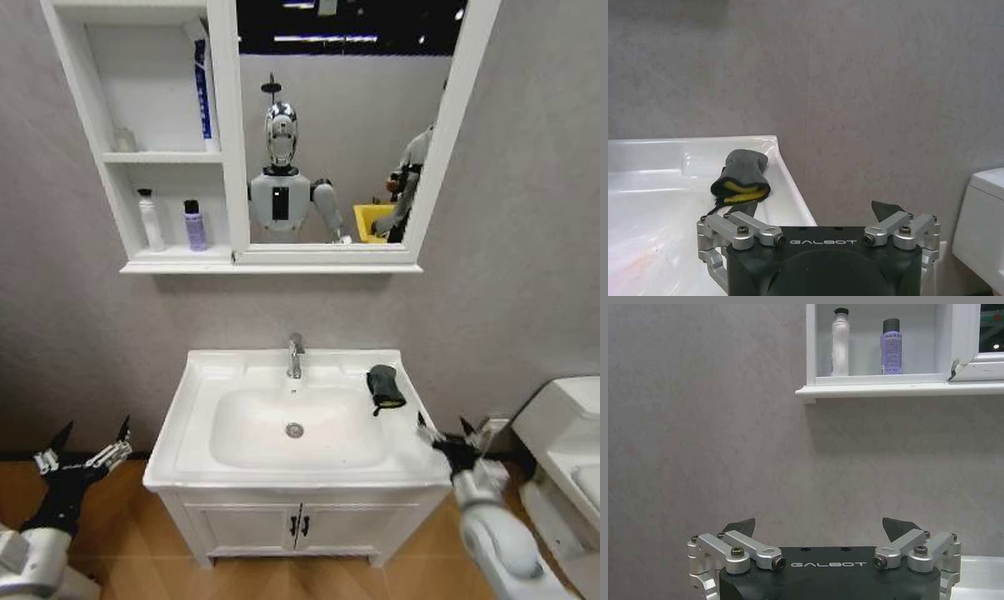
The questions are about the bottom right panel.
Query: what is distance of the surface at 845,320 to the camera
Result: 22.8 inches
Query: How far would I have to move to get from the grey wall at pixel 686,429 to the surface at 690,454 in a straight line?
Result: 2.6 inches
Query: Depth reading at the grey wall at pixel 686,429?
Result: 27.7 inches
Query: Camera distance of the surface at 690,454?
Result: 27.8 inches
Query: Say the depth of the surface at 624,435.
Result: 28.6 inches
